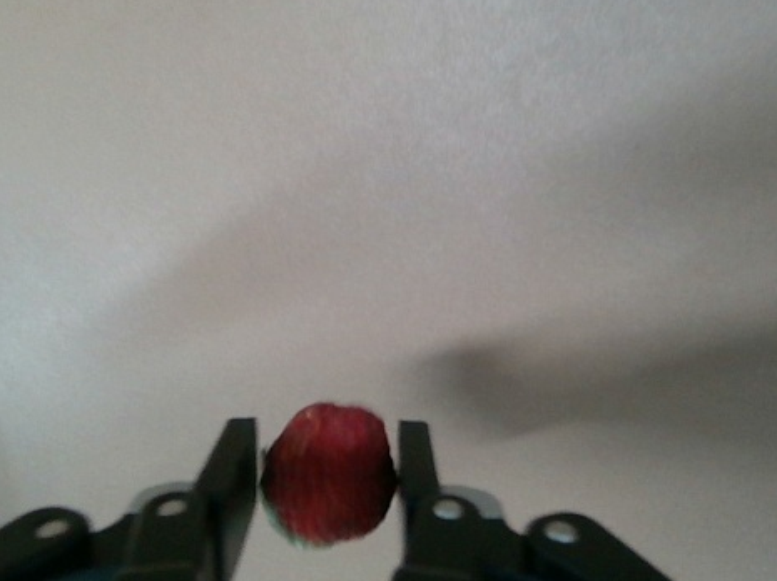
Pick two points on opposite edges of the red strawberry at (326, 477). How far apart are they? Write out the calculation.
True size ≈ 3.1 cm
Edges: (310, 407), (342, 540)
Size in pixels = √((342 - 310)² + (540 - 407)²) = 137 px
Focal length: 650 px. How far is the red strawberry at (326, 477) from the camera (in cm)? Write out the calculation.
Distance = focal length · true size / size in pixels = 650 · 3.1 / 137 = 14.7 cm
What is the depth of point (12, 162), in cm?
27.6
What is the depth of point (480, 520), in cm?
11.5
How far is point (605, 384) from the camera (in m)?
0.183
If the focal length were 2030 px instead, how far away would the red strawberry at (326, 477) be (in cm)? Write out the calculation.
Distance = focal length · true size / size in pixels = 2030 · 3.1 / 137 = 45.9 cm
